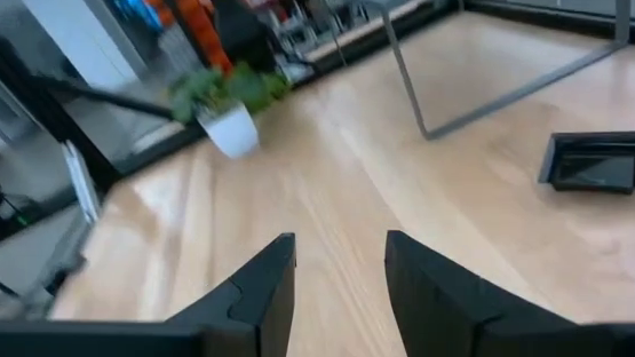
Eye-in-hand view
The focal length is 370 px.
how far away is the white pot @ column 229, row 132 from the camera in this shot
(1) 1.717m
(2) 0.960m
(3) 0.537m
3
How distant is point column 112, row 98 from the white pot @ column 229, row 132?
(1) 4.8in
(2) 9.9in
2
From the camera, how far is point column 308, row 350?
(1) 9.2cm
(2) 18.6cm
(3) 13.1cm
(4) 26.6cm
4
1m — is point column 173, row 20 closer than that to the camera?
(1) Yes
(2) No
2
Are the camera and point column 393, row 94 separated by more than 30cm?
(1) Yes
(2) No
1
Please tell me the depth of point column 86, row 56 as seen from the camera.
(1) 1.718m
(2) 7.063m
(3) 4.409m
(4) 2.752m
3
